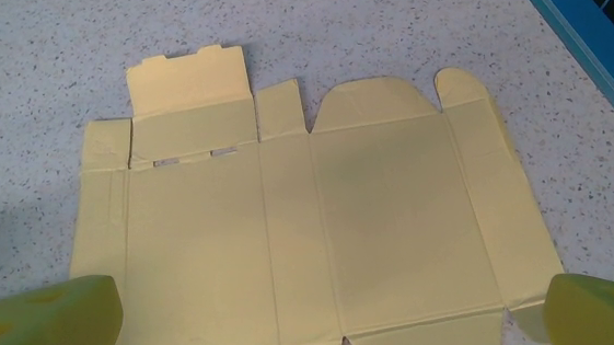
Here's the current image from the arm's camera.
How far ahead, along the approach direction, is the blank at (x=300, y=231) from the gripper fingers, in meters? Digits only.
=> 0.167
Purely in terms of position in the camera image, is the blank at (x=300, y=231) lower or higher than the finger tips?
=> Higher
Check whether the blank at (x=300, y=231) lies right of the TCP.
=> No
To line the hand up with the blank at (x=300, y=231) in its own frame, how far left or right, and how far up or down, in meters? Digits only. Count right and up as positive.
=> (-0.019, -0.116)
